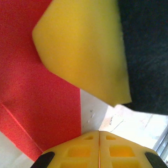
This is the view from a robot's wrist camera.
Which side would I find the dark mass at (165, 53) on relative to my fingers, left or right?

right

